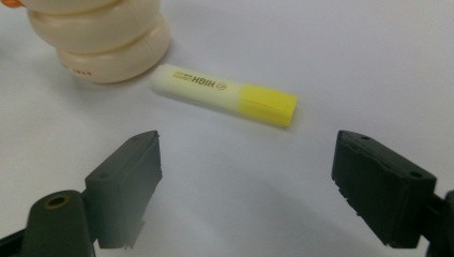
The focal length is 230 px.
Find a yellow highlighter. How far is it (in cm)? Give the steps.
Location: (260, 103)
Edges: (219, 106), (227, 79)
Span in the image = sqrt((227 - 219)^2 + (106 - 79)^2) = 28 px
Actual span: about 2.2 cm
Distance from the camera = focal length * actual span / span in the image = 230 * 2.2 / 28 = 18.1 cm
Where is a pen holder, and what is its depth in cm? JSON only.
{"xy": [107, 34], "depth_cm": 17.0}
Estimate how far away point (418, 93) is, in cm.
17.7
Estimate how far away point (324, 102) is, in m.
0.179
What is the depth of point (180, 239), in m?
0.131
